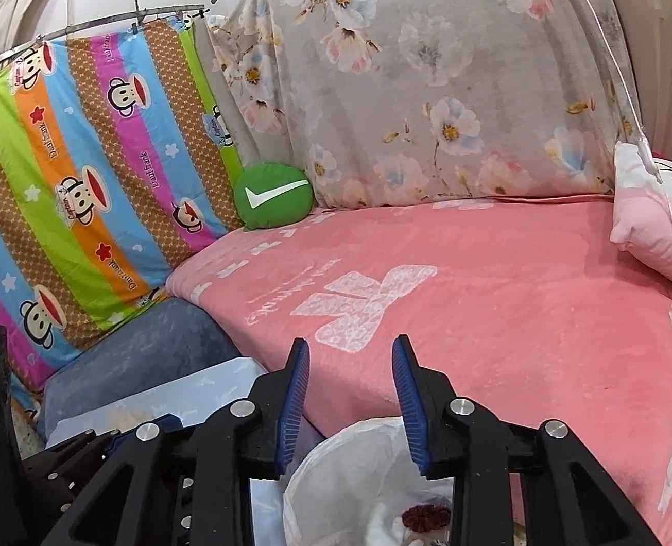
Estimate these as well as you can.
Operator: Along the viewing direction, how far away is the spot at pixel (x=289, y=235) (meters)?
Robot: 1.14
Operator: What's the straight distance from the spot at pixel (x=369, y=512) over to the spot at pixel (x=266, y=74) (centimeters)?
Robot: 138
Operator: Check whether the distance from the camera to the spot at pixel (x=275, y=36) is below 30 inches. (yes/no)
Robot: No.
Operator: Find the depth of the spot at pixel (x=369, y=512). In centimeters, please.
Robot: 41
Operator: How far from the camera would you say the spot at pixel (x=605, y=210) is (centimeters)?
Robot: 55
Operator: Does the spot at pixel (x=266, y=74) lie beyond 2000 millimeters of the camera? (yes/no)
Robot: No.
